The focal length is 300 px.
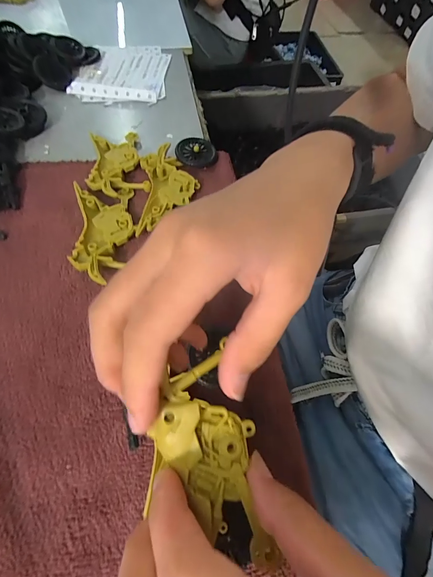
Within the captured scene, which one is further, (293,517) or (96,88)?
(96,88)

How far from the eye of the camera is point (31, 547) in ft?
0.50

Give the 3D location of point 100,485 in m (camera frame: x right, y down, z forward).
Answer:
(-0.061, 0.105, 0.165)

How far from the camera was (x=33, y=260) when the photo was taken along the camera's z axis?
0.24m

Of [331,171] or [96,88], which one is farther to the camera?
[96,88]

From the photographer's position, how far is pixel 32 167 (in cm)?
28.8

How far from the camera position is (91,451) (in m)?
0.17

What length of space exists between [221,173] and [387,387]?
24.0 centimetres

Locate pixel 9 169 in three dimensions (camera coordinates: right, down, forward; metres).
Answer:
(-0.182, -0.106, 0.272)

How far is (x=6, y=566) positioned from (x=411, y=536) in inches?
12.64

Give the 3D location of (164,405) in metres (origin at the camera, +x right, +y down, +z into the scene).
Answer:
(-0.022, 0.050, 0.132)

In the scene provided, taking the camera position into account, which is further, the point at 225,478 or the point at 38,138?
the point at 38,138

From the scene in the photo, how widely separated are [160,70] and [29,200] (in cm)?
25.2

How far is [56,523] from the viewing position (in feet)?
0.52

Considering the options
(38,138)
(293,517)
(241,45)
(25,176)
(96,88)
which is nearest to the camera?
(293,517)

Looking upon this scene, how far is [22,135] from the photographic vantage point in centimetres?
30.8

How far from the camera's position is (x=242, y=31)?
3.004ft

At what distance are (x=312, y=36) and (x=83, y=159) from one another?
227.7cm

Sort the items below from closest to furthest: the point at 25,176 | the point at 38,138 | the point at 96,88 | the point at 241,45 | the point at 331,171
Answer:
the point at 331,171 < the point at 25,176 < the point at 38,138 < the point at 96,88 < the point at 241,45

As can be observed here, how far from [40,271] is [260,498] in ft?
0.69

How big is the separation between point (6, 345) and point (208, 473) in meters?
0.16

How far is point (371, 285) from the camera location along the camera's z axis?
0.778ft

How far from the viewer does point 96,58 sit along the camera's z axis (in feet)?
1.28
